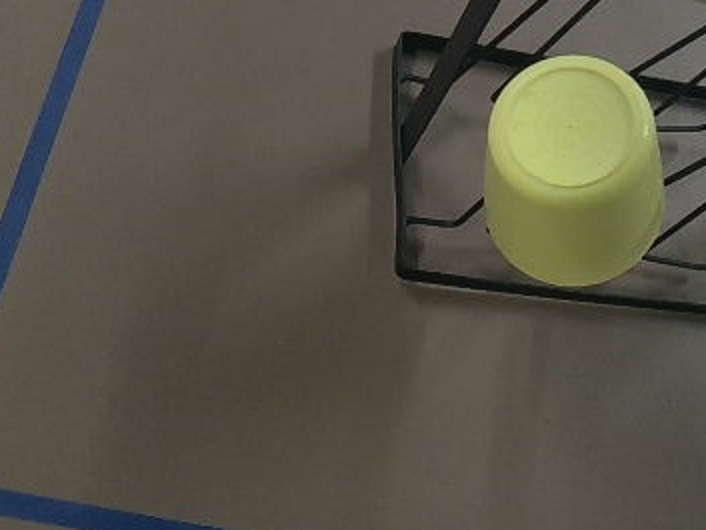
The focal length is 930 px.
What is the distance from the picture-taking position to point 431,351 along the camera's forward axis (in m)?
0.446

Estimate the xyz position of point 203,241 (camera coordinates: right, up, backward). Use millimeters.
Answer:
(-69, 11, -441)

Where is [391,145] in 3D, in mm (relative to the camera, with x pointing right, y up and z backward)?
(20, 61, -473)

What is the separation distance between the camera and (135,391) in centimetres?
41.6

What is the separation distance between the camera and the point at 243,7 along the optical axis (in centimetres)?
47.9

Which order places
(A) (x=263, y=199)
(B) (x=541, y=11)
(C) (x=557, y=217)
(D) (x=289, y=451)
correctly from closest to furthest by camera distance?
(C) (x=557, y=217) < (D) (x=289, y=451) < (A) (x=263, y=199) < (B) (x=541, y=11)

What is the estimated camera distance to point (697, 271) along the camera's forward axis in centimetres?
48.6

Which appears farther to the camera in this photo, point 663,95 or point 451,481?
point 663,95

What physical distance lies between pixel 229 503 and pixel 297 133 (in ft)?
0.586

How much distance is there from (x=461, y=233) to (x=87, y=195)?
17.7cm

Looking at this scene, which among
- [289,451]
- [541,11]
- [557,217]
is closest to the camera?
[557,217]

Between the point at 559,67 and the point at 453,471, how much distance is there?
0.202 meters

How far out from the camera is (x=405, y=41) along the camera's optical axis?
0.488m

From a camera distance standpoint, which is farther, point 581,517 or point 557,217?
point 581,517

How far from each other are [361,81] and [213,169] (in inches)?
3.58

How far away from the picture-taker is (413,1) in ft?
1.645

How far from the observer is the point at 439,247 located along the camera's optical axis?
1.512 feet

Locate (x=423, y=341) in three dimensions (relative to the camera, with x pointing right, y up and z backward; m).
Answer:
(0.034, -0.037, -0.447)

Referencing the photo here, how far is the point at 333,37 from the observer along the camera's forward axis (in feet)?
1.590

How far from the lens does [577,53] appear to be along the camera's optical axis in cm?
51.3

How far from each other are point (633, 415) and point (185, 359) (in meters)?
0.220

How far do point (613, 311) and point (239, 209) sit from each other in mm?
196

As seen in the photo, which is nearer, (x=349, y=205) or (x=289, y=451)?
(x=289, y=451)
